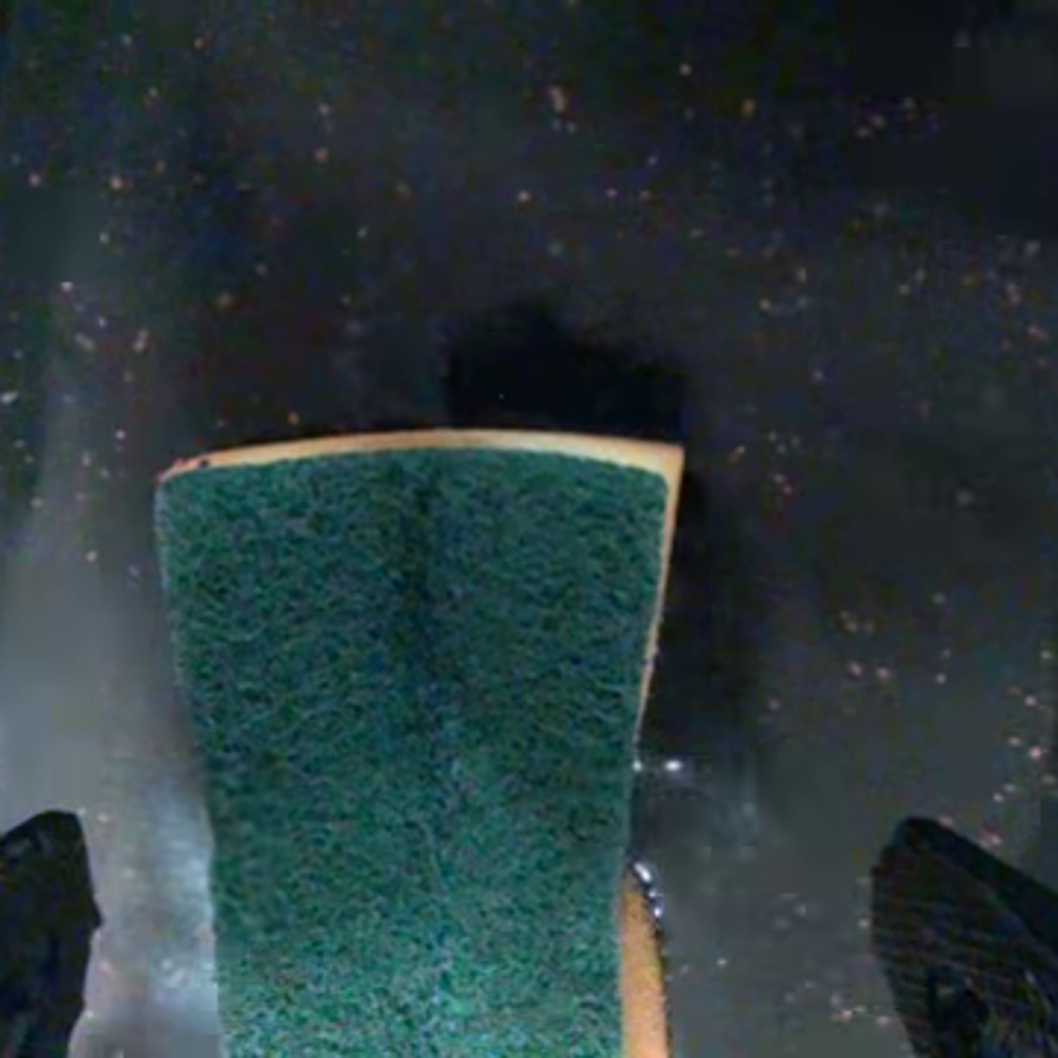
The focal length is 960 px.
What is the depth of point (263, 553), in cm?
10.5
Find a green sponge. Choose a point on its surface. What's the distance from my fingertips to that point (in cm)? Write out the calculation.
Where the fingertips would meet: at (473, 869), depth ≈ 9.5 cm
Green sponge: at (415, 733), depth ≈ 10.6 cm
Ahead = object depth − fingertip depth = 10.6 − 9.5 = 1.1 cm
Right of the fingertips ≈ -0.7 cm
Down from the fingertips ≈ -1.1 cm
Total distance = √(ahead² + right² + down²) = √(1.1² + (-0.7)² + (-1.1)²) = 1.7 cm
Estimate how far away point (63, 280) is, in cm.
12.1
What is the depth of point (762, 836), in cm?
12.8
